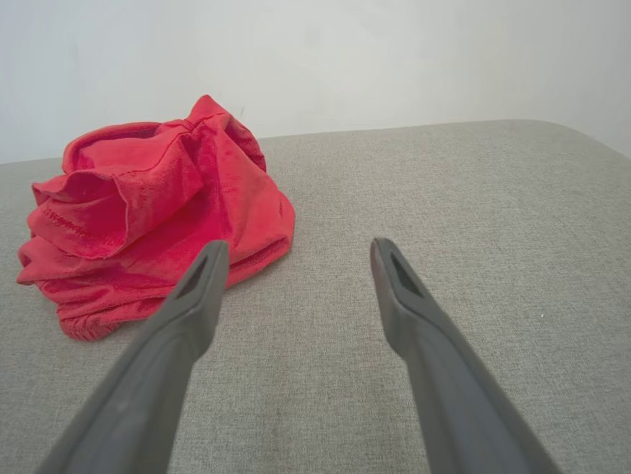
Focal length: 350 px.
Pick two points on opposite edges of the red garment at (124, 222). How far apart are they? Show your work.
Physical size: about 16.8 cm
Endpoints: (22, 264), (265, 166)
Size in pixels = sqrt((265 - 22)^2 + (264 - 166)^2) = 262 px
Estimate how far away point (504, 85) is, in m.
0.595
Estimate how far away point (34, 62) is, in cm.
59.0
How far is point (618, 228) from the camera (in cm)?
25.9
